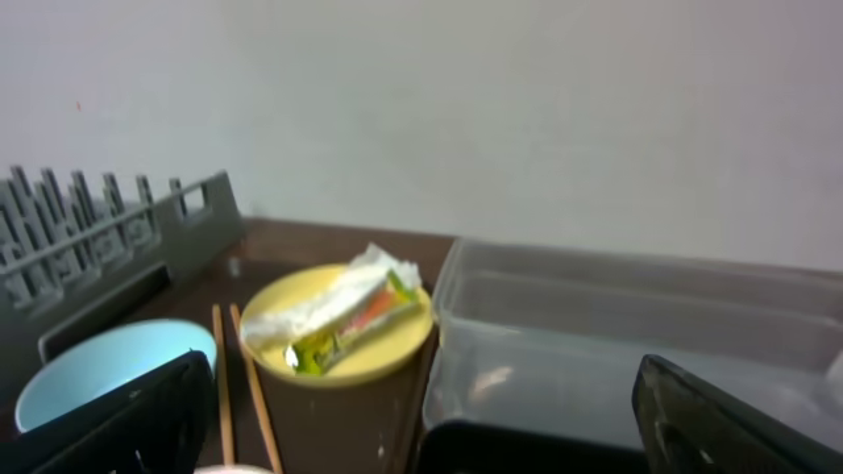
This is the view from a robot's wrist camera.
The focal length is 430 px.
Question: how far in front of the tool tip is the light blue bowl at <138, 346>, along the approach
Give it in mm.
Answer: 202

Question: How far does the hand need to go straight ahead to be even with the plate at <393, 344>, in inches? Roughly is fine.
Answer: 10

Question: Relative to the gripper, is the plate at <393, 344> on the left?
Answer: Yes.

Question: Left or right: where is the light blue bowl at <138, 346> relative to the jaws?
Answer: left

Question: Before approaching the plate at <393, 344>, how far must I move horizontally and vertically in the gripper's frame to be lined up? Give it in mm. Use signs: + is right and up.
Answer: (-25, -190)

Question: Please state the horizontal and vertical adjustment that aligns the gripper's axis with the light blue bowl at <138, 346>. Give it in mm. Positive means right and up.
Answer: (-228, -155)

